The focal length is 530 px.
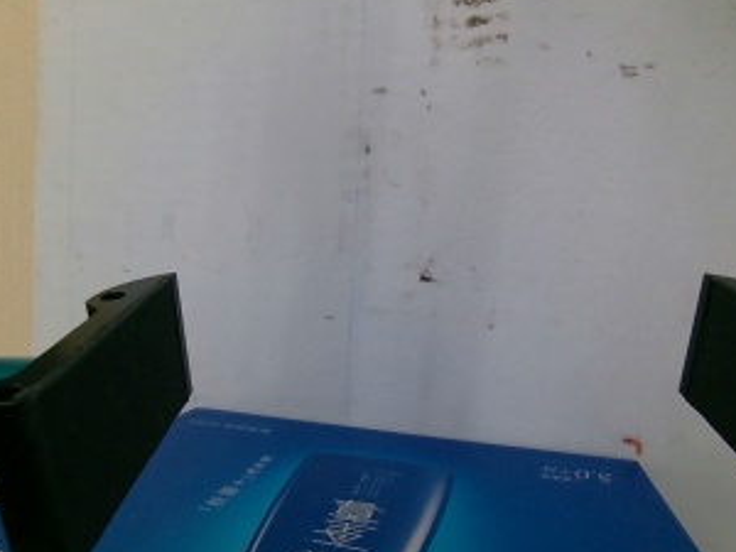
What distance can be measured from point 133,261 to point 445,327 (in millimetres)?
188

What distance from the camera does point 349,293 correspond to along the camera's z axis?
0.960 ft

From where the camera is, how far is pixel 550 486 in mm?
226

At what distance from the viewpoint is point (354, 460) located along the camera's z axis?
24.4cm

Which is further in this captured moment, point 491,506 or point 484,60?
point 484,60

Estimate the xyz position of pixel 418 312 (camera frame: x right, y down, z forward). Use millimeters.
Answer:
(27, 20, 285)

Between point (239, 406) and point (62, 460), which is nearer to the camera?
point (62, 460)

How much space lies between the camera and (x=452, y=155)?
0.278 meters

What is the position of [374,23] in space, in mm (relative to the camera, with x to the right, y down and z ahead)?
(3, -135, 285)

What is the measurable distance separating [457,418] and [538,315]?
6.9 cm

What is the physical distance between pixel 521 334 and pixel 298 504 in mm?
141

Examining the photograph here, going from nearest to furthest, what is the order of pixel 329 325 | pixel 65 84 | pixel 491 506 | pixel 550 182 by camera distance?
pixel 491 506 < pixel 550 182 < pixel 329 325 < pixel 65 84

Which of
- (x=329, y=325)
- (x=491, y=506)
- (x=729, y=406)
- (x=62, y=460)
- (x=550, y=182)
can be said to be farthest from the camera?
(x=329, y=325)

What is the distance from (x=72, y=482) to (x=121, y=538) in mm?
127

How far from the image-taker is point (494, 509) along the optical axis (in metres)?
0.205

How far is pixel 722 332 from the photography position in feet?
0.290

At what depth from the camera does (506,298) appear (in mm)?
275

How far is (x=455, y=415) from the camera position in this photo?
11.12 inches

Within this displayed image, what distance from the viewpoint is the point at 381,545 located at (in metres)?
0.174

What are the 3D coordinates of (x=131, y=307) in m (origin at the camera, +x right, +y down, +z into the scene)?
(-0.037, 0.005, 0.084)

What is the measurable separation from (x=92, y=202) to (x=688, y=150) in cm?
33.1

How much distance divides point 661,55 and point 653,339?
0.460 ft

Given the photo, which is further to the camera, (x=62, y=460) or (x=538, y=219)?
(x=538, y=219)
